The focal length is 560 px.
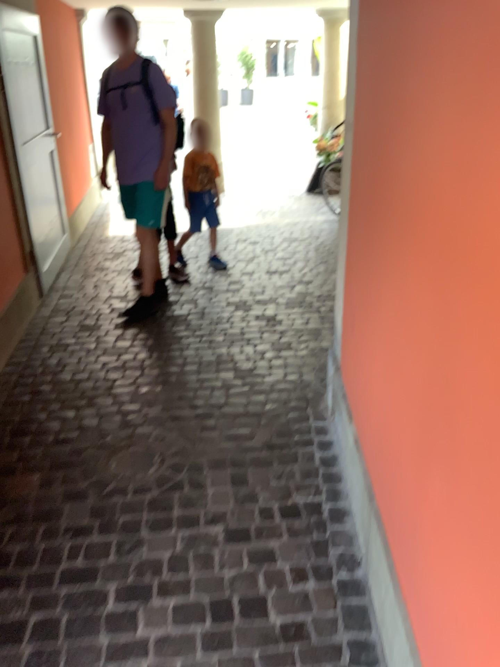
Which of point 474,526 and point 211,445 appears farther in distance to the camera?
point 211,445

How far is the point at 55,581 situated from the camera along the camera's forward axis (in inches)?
68.8

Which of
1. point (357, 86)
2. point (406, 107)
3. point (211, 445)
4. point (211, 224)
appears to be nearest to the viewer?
point (406, 107)

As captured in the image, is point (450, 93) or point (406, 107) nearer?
point (450, 93)

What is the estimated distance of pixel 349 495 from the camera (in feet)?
6.35

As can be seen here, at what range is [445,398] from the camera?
1033mm

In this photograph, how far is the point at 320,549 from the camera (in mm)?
1866

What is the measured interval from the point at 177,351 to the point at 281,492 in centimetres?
133

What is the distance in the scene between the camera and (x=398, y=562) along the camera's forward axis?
4.52 feet

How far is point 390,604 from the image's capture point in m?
1.48

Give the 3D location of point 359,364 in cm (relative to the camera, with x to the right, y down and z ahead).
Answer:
(37, 13, 185)

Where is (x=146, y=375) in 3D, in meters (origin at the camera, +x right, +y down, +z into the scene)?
(-0.55, 0.26, 2.97)

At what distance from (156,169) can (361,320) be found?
2.05 m

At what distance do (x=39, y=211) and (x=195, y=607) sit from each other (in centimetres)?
336

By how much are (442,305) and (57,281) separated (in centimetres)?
373

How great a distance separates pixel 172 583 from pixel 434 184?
139cm

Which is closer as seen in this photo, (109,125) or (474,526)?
(474,526)

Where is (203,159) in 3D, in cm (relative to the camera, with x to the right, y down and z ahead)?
(-37, -133, 446)

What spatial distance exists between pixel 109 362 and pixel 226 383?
2.30 ft

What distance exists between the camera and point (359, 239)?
1.83 meters

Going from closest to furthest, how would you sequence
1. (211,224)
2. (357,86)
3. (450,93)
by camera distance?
(450,93) → (357,86) → (211,224)

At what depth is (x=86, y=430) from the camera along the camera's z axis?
8.18 ft

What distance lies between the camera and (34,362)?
311 centimetres
